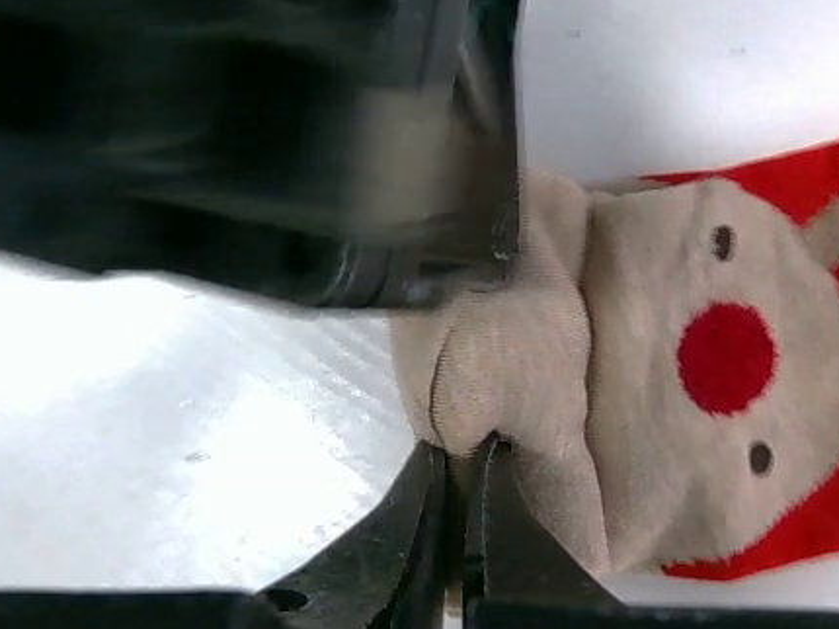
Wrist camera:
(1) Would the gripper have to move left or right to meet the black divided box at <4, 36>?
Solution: The answer is left.
